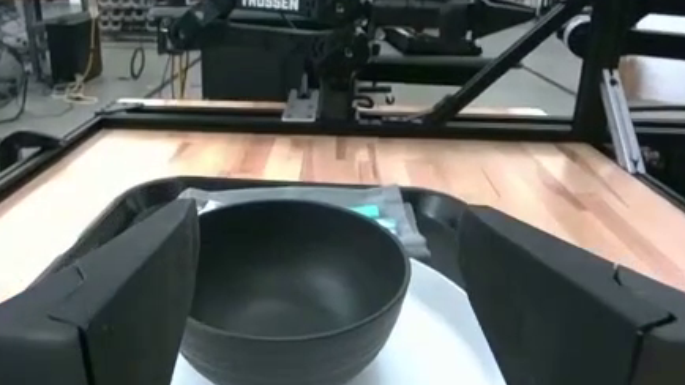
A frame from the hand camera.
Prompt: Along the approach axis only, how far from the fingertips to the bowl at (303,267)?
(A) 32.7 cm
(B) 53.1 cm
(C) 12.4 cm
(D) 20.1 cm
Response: (D) 20.1 cm

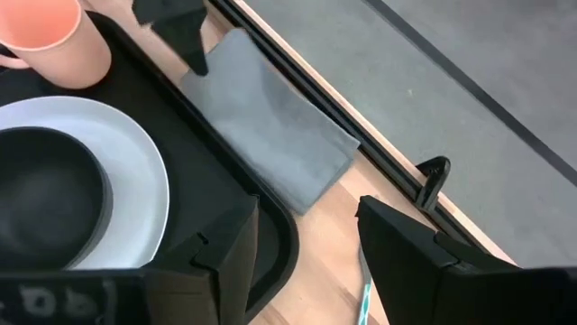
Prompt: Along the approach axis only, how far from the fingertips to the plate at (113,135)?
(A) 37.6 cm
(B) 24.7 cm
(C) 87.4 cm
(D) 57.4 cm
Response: (B) 24.7 cm

